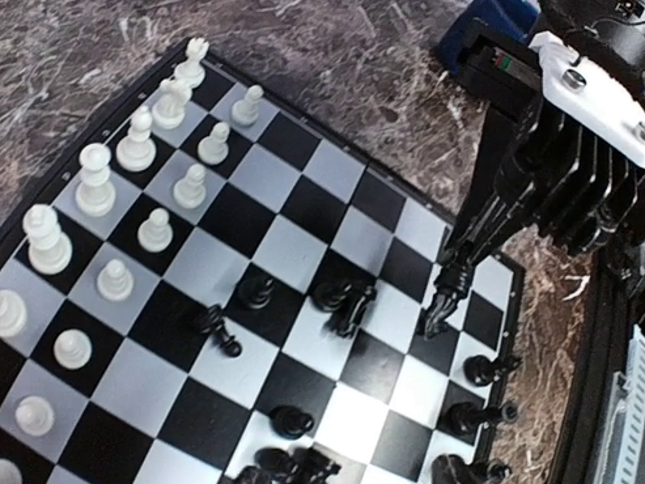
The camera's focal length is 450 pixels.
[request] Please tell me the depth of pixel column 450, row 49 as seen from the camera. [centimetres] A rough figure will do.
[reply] 38
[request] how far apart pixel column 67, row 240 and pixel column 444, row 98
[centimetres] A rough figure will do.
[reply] 32
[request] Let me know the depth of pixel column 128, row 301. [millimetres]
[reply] 184
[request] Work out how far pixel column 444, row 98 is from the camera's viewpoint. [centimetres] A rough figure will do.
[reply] 37
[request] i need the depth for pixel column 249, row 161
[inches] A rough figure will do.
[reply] 9
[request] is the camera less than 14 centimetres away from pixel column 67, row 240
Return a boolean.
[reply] false
